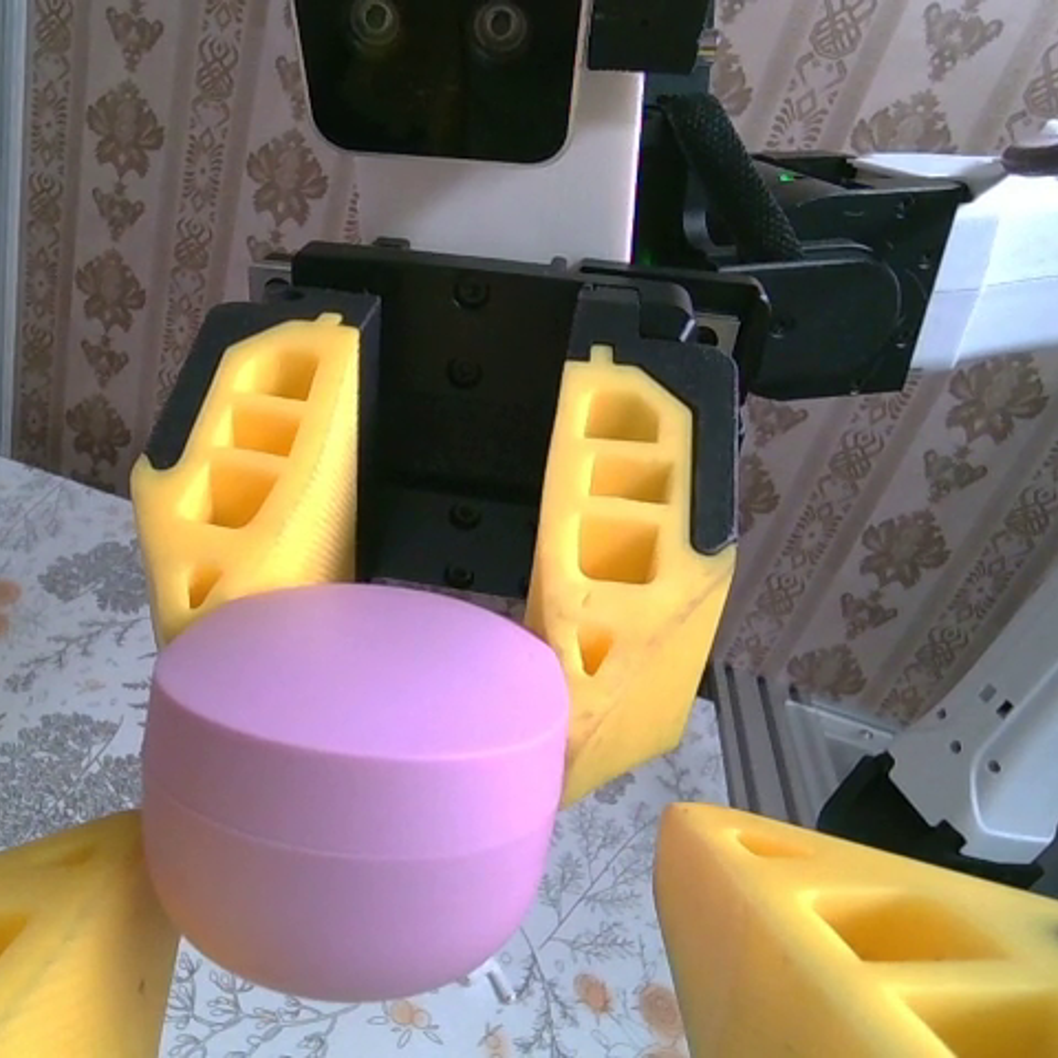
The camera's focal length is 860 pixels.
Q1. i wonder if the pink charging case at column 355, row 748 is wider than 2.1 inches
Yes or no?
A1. no

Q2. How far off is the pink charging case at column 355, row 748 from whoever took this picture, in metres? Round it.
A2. 0.06

